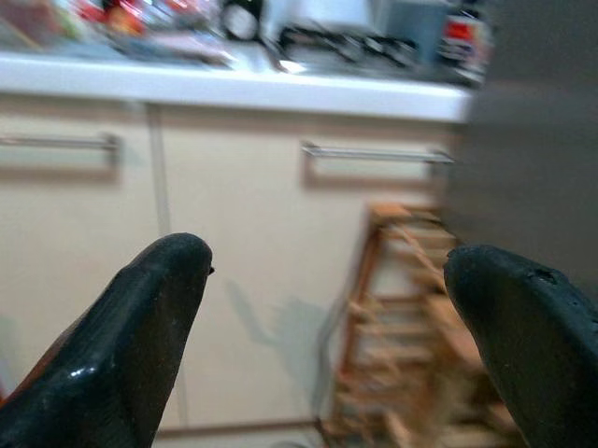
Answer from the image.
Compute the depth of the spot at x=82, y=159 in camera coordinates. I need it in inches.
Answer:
I'd estimate 18.7 in.
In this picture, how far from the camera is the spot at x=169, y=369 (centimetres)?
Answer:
Its depth is about 7.9 cm.
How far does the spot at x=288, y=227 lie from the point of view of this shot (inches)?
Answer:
22.2 in or so.
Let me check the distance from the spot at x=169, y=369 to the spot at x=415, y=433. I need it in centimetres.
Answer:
They're about 43.9 cm apart.
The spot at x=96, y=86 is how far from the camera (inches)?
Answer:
About 16.8 in from the camera.
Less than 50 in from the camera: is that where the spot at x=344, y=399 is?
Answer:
yes
